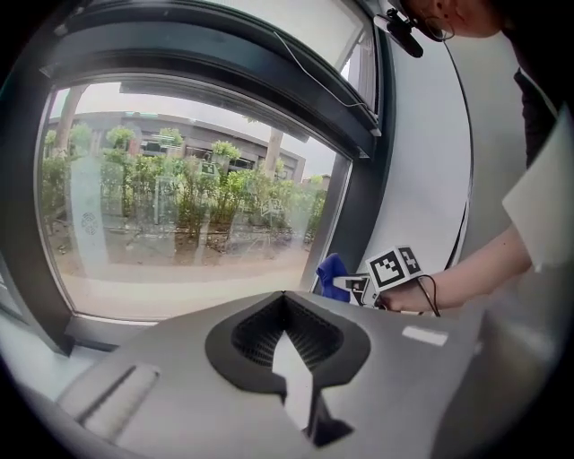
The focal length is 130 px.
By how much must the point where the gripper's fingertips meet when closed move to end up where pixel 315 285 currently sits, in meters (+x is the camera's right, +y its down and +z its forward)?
(0.117, 0.191, 0.427)

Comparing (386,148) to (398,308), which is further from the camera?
(386,148)

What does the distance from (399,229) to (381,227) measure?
0.057m

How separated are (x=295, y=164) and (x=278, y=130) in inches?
4.13

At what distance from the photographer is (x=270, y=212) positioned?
1.286ft

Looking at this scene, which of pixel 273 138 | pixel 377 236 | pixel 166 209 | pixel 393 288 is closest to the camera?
pixel 393 288

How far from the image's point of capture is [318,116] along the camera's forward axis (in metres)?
0.230

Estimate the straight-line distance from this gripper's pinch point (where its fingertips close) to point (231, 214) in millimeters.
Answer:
283

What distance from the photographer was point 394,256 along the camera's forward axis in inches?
7.69

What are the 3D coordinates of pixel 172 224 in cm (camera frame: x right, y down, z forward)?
(-26.5, -0.7, 26.5)

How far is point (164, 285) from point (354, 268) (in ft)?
1.967

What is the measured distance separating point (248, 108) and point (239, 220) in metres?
0.271

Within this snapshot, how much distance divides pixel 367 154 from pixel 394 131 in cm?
15.0

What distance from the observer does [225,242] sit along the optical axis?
35.5 centimetres

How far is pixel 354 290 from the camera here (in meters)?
0.266

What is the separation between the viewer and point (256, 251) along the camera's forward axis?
41.8cm

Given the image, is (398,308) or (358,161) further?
(358,161)

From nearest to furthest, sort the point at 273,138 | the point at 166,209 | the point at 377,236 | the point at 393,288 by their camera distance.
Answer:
the point at 393,288, the point at 166,209, the point at 273,138, the point at 377,236

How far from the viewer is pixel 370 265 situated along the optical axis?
0.226 meters

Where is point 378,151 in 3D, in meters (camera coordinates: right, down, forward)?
(0.294, -0.243, 0.347)

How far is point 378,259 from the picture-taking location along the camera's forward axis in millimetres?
219

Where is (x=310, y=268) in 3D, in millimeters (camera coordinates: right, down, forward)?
(106, 172, 547)

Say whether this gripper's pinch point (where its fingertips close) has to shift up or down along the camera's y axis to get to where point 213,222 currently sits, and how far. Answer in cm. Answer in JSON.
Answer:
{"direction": "up", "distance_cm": 6.5}

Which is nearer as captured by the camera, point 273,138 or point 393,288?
point 393,288

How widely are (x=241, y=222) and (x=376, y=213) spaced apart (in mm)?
411

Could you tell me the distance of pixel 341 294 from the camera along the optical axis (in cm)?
32.8

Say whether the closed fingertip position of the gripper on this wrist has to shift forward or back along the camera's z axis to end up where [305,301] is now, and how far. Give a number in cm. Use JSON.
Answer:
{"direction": "back", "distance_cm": 2.3}
